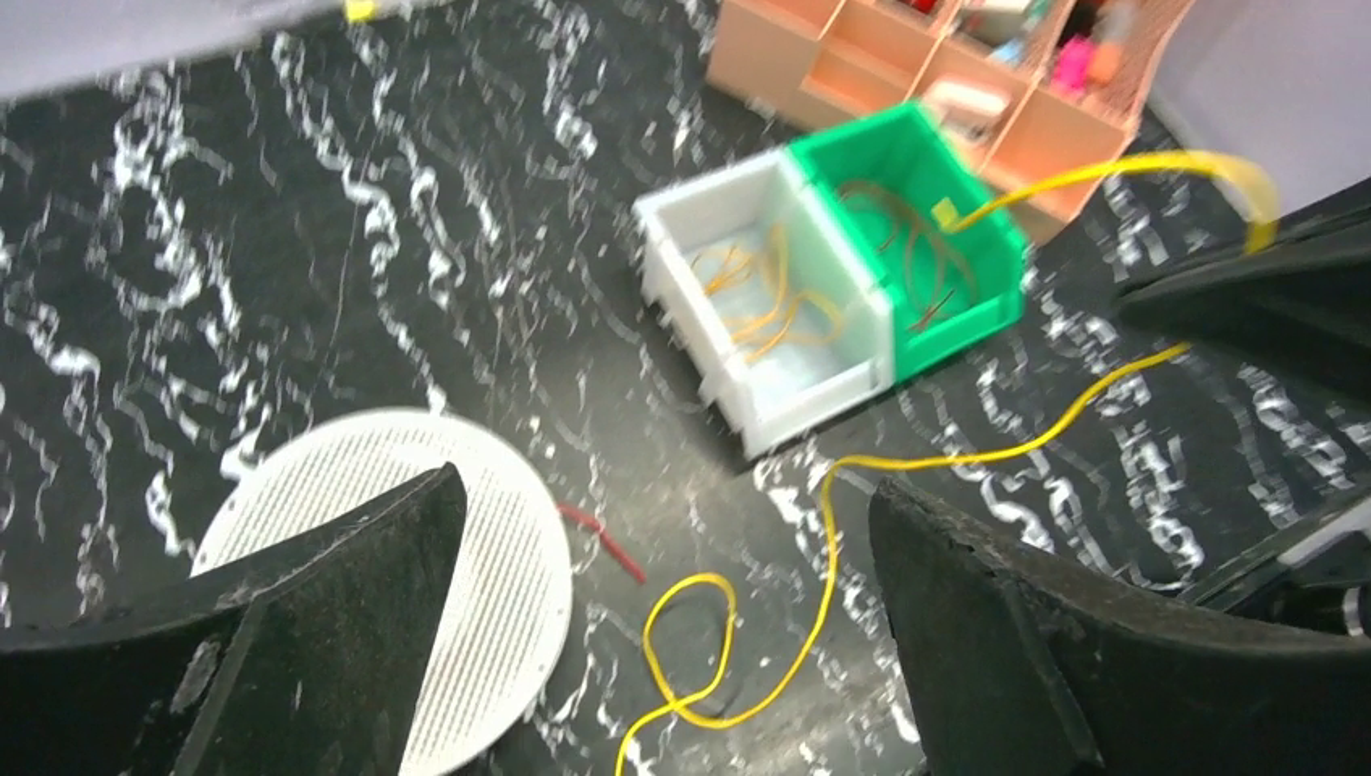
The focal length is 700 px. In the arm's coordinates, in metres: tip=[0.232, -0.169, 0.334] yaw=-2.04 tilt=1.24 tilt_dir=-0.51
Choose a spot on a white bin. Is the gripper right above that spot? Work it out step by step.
White bin: pixel (749, 206)
Where the gripper would land: (602, 598)
Offset right in the picture ≈ 0.097 m
Offset up in the picture ≈ 0.282 m
Picture right, in the arm's axes = (cos(yaw), sin(yaw)) = (cos(-2.04), sin(-2.04)) = (-0.452, -0.892)
Picture up, in the arm's axes = (-sin(yaw), cos(yaw)) = (0.892, -0.452)
Move = offset right * picture right + offset up * picture up = 0.097 * (-0.452, -0.892) + 0.282 * (0.892, -0.452) = (0.208, -0.214) m
Goal = tip + move = (0.232, -0.169) + (0.208, -0.214) = (0.440, -0.383) m
Distance to move = sqrt(0.208^2 + (-0.214)^2) = 0.298 m
Lined up (within 0.02 m)? 0.298 >= 0.02, so no
